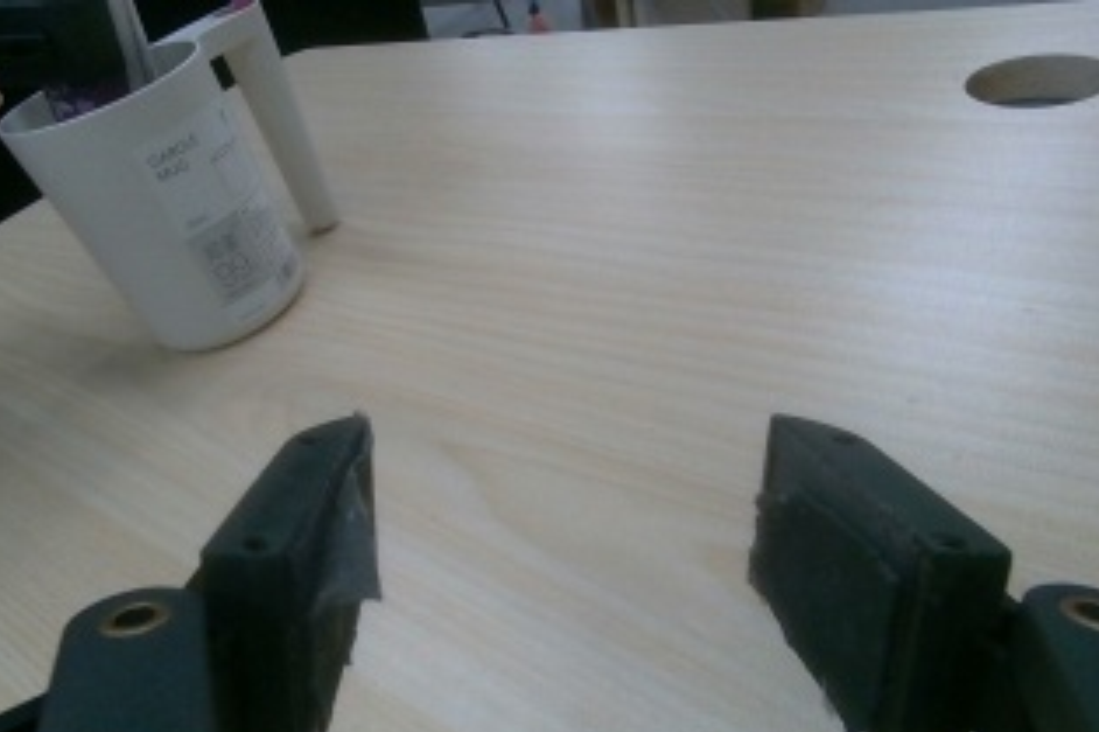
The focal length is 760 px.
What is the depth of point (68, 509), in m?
0.26
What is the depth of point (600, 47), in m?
0.45
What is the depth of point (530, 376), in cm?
24.4
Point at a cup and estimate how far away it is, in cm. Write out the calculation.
Position in the image: (141, 166)
Edge pixels: (139, 91), (248, 330)
Span in pixels = sqrt((248 - 139)^2 + (330 - 91)^2) = 263 px
Actual span ≈ 9.2 cm
Depth = focal length * actual span / span in pixels = 760 * 9.2 / 263 = 26.6 cm
